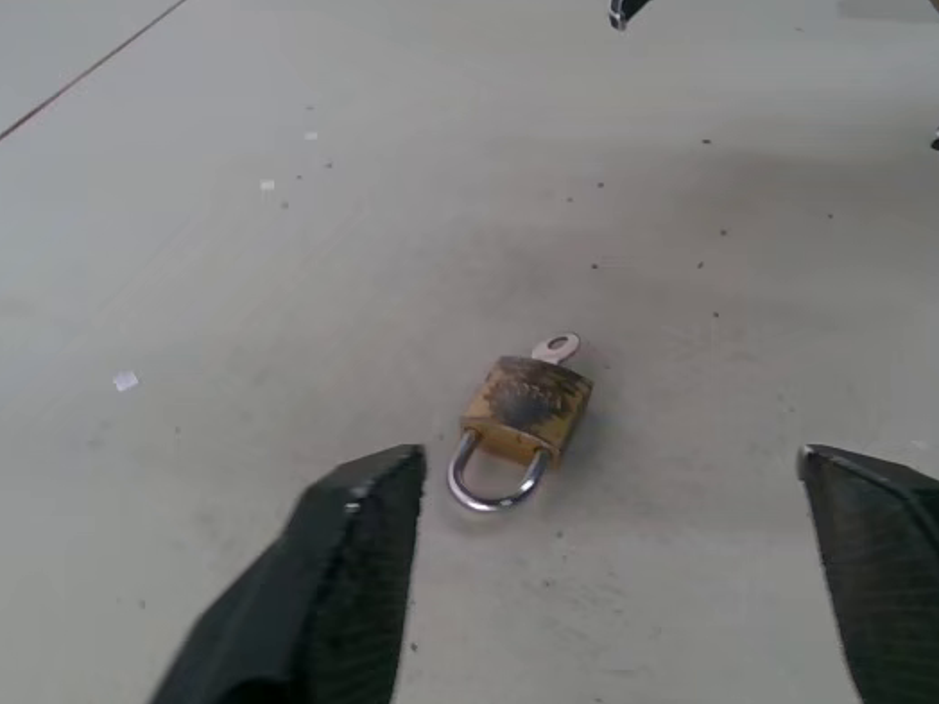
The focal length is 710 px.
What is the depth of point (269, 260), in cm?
20.6
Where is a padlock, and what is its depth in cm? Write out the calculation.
Location: (524, 412)
Opposite edges: (474, 397), (567, 444)
Span in pixels = √((567 - 474)² + (444 - 397)²) = 104 px
True span ≈ 2.3 cm
Distance = focal length × true span / span in pixels = 710 × 2.3 / 104 = 15.7 cm
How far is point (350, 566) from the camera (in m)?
0.070
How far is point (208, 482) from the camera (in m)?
0.152
